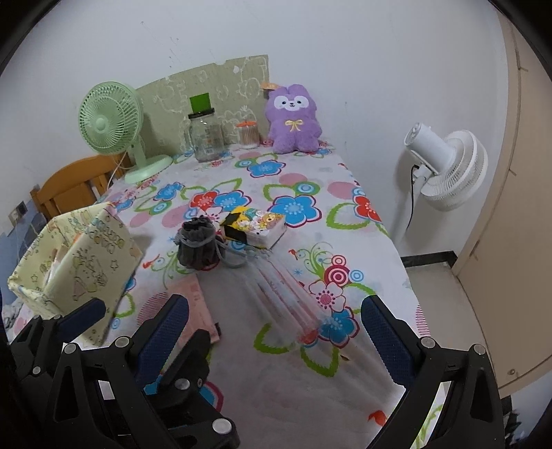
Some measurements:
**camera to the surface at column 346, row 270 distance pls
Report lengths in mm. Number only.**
222

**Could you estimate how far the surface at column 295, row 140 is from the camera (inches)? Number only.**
19.1

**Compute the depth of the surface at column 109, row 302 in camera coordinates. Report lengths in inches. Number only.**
7.4

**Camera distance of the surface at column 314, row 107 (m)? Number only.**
0.490

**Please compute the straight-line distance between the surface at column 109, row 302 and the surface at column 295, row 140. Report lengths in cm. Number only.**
50.0

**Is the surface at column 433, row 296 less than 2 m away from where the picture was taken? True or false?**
true

